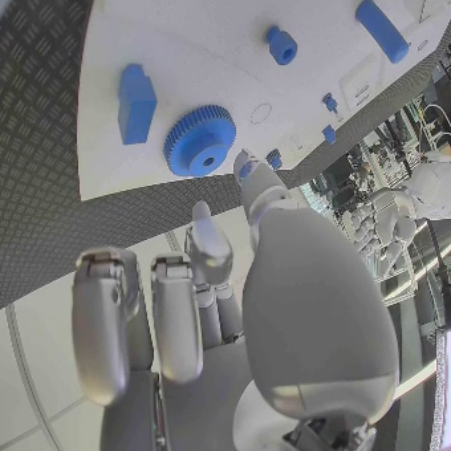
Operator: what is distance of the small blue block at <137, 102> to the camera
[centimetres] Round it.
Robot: 5 cm.
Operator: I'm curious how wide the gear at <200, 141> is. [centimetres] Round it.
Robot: 6 cm.
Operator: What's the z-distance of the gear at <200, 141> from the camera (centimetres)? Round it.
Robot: 12 cm.
